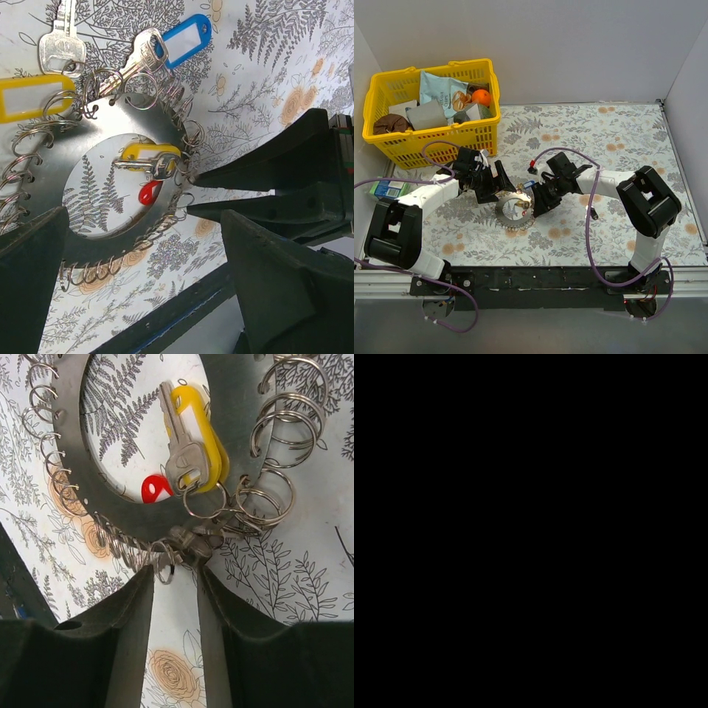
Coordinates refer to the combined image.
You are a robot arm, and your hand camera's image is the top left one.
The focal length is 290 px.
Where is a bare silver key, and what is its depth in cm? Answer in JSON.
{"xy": [60, 48], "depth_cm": 14.6}
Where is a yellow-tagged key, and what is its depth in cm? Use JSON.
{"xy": [26, 96], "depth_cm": 14.6}
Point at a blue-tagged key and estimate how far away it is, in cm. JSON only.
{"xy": [185, 33], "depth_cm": 19.0}
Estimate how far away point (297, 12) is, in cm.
26.4
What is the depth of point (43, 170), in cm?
17.1
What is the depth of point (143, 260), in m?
0.286
